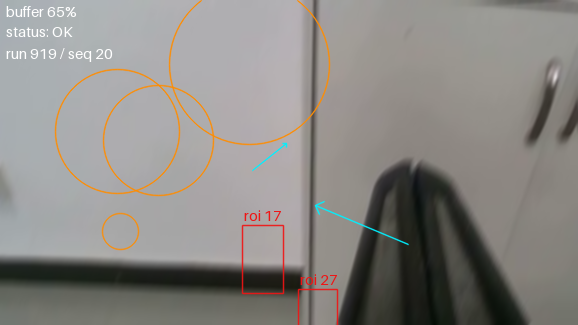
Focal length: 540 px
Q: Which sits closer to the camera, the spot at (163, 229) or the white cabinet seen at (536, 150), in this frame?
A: the white cabinet seen at (536, 150)
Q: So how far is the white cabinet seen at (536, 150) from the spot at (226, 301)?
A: 0.730 m
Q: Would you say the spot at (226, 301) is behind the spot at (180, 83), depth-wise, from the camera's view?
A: yes
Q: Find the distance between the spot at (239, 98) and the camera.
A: 0.843 m
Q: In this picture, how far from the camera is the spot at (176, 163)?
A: 0.929 m
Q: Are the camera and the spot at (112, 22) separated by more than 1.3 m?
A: no
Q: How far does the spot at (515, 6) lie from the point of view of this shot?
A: 0.444 m
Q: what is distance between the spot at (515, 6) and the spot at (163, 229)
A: 0.760 m
